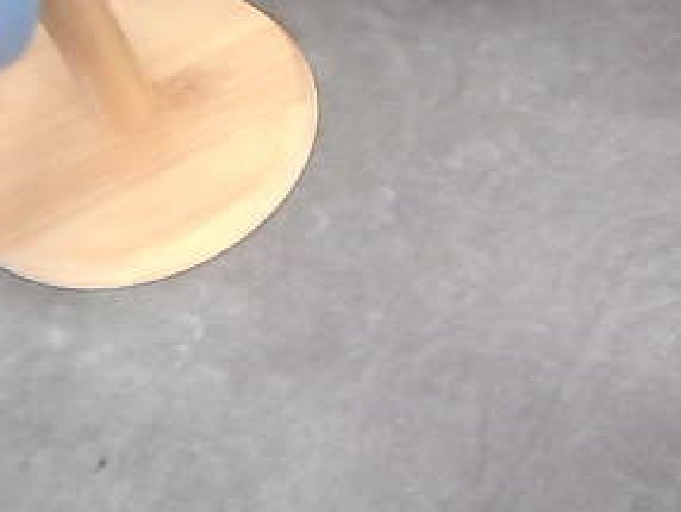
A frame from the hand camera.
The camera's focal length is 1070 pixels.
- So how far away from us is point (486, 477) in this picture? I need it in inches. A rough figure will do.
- 14 in.
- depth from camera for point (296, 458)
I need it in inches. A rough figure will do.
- 14 in.
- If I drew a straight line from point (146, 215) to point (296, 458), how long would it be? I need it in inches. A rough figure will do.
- 5 in.
